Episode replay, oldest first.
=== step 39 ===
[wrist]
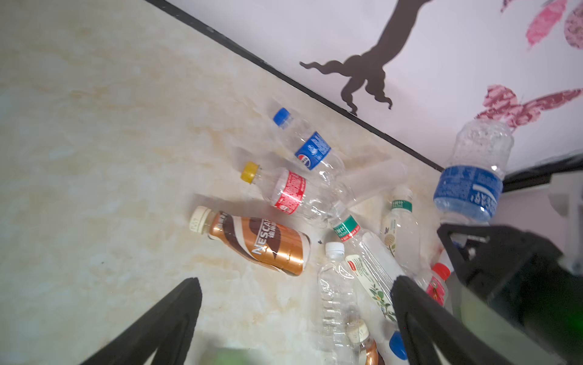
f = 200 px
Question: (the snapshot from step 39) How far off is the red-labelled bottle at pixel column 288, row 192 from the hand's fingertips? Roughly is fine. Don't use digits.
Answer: two hundred ten millimetres

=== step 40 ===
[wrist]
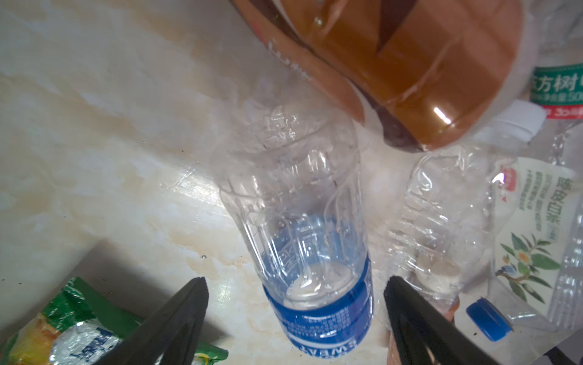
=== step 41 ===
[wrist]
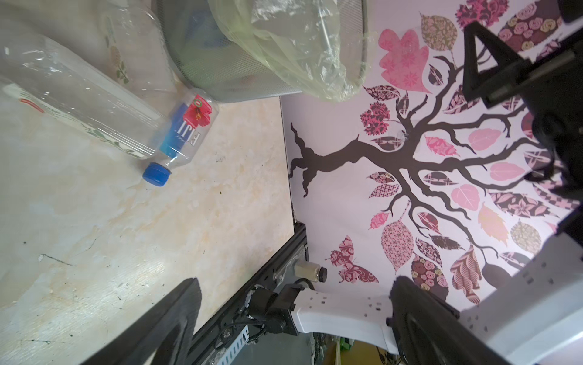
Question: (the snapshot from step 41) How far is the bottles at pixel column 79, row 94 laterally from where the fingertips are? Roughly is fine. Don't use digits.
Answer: left: two hundred twenty-three millimetres

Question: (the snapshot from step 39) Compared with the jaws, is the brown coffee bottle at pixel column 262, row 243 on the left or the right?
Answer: left

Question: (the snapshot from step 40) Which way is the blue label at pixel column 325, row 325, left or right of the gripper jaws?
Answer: right

